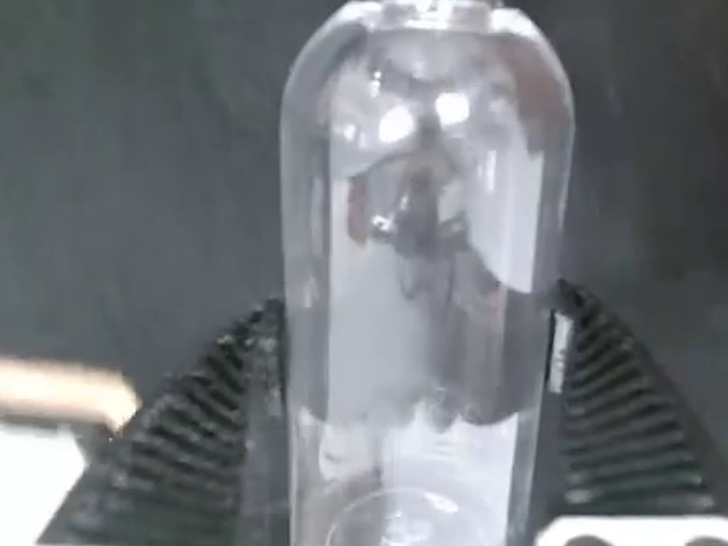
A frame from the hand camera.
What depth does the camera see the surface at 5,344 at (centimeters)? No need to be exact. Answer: Roughly 16 cm.
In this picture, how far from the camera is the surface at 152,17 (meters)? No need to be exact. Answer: Roughly 0.13 m.
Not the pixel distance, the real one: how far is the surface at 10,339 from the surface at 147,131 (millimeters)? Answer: Roughly 57 mm.
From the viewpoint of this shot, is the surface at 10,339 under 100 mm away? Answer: No.
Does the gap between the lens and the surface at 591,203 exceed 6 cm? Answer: Yes.
